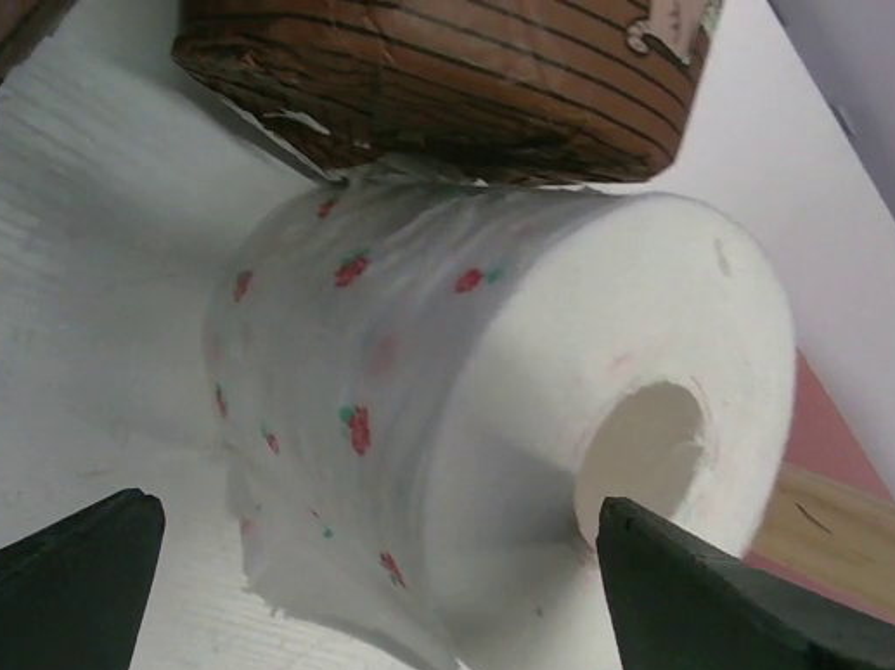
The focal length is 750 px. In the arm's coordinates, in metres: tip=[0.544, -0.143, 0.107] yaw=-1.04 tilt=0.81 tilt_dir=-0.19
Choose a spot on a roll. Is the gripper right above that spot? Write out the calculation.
Roll: at (499, 355)
Going straight down, the gripper lands at: (375, 509)
Gap right in the image ≈ 0.012 m
Gap up in the image ≈ 0.034 m
Image right, in the arm's axes = (cos(yaw), sin(yaw)) = (cos(-1.04), sin(-1.04)) = (0.506, -0.862)
Image up, in the arm's axes = (-sin(yaw), cos(yaw)) = (0.862, 0.506)
Move = gap right * image right + gap up * image up = 0.012 * (0.506, -0.862) + 0.034 * (0.862, 0.506) = (0.035, 0.007) m
Target = tip + move = (0.544, -0.143) + (0.035, 0.007) = (0.579, -0.136) m
Distance to move = sqrt(0.035^2 + 0.007^2) = 0.036 m
Lined up (within 0.02 m)? 0.036 >= 0.02, so no
